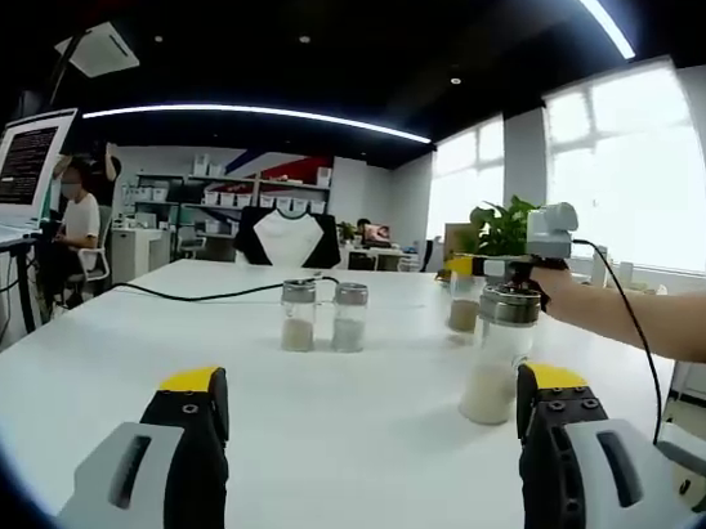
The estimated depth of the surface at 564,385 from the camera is 7.3 centimeters.
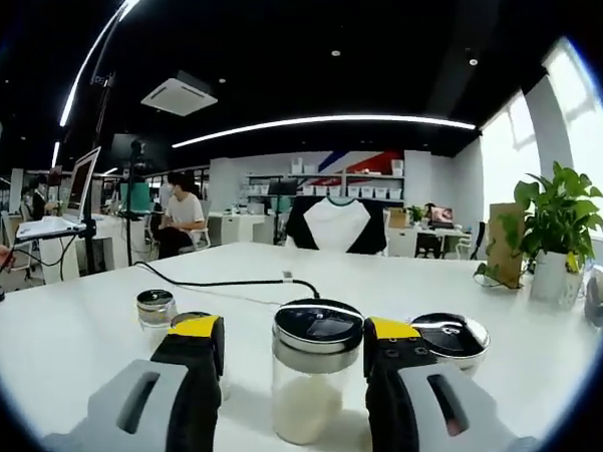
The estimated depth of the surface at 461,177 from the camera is 355.6 centimeters.
